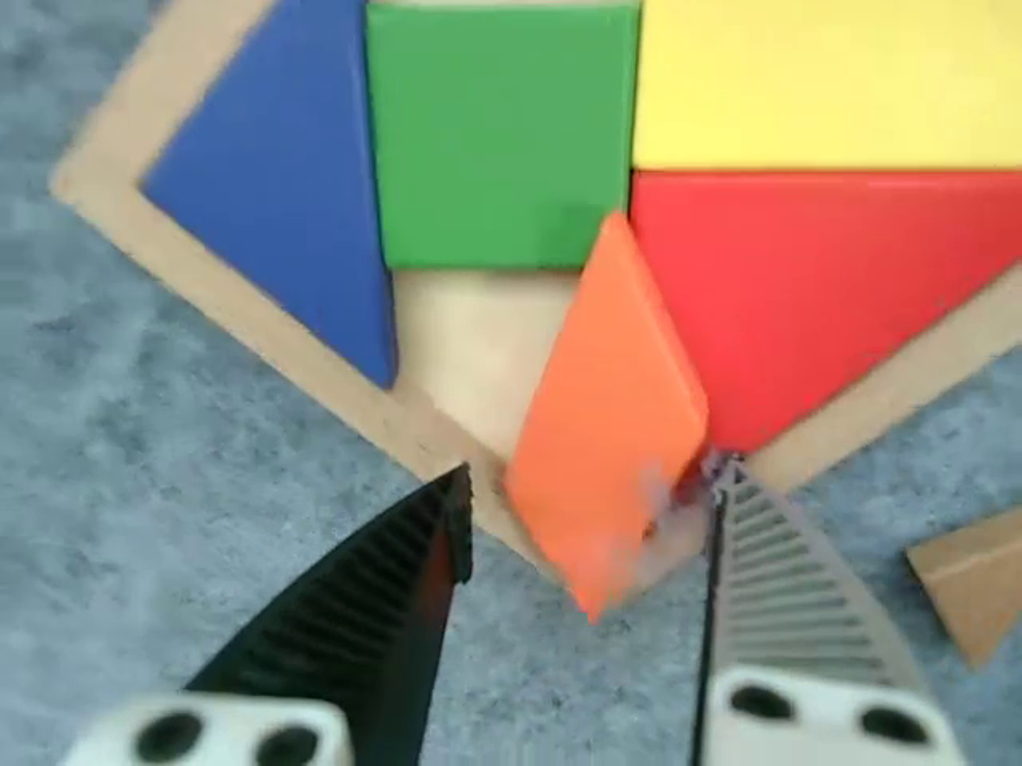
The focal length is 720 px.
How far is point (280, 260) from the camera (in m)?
0.109
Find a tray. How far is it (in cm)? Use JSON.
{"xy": [112, 160], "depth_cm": 10.3}
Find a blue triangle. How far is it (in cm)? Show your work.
Pixel: (280, 176)
Endpoints: (162, 209), (375, 190)
Size in pixels = sqrt((375 - 162)^2 + (209 - 190)^2) = 214 px
Actual size: about 3.2 cm
Depth = focal length * actual size / size in pixels = 720 * 3.2 / 214 = 10.8 cm
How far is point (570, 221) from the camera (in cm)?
10.4
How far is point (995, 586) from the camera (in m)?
0.135
